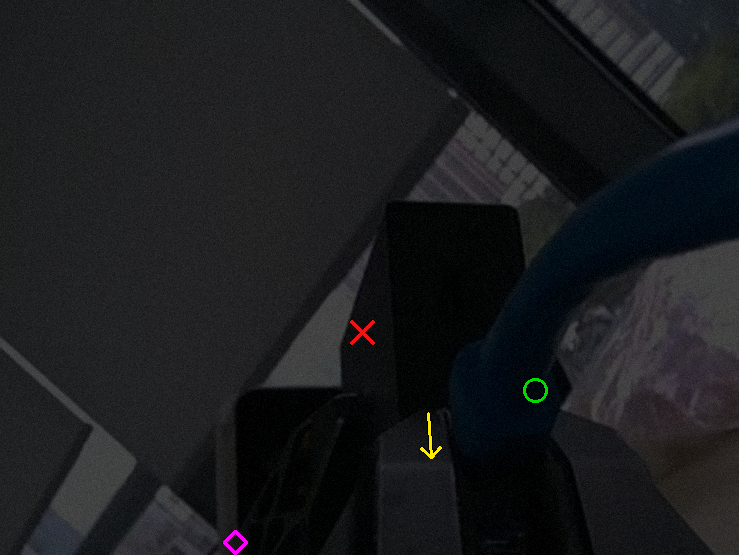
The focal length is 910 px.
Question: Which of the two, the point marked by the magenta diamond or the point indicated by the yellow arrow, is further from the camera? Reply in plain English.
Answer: My answer is the point marked by the magenta diamond.

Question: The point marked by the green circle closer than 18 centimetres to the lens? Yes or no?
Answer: Yes

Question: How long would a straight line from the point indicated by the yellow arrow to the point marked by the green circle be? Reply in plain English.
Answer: Close to 1.1 centimetres.

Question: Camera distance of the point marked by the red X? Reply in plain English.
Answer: I'd say 14.7 centimetres.

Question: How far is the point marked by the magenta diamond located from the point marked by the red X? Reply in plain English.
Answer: About 7.7 centimetres apart.

